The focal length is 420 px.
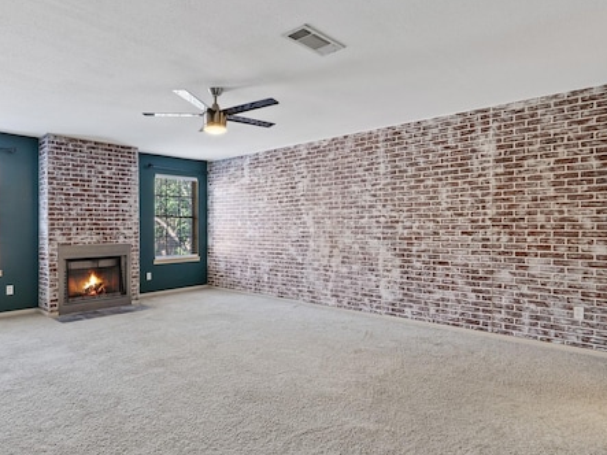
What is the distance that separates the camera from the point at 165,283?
729 cm

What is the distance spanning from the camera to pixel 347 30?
9.11ft

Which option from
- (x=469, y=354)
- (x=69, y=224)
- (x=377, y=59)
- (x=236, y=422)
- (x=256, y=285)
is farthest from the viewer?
(x=256, y=285)

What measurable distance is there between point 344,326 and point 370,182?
1953 mm

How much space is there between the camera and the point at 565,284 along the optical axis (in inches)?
173

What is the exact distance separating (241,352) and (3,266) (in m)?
3.74

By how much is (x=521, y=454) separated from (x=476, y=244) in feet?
9.33

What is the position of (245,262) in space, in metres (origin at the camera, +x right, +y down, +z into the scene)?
(-1.04, 0.62, 7.41)

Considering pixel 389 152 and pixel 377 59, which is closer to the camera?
pixel 377 59

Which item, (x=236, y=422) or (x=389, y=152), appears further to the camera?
(x=389, y=152)

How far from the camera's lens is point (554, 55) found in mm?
3416

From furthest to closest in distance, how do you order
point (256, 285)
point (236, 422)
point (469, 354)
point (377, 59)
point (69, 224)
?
point (256, 285) > point (69, 224) > point (469, 354) > point (377, 59) > point (236, 422)

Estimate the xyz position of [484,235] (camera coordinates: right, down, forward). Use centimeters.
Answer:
(194, 8, 489)

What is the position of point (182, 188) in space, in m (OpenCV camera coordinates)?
(-2.31, -0.75, 7.82)

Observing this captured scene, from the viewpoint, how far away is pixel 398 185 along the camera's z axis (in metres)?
5.55

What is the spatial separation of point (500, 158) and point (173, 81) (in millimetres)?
3461

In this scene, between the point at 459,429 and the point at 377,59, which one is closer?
the point at 459,429

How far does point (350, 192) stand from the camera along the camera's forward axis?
19.8 ft

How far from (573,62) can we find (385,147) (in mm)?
2331

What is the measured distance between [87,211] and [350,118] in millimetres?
3884

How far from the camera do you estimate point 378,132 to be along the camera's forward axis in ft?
18.8

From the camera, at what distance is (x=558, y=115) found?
14.5 ft

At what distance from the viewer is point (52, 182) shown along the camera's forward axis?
5.43m
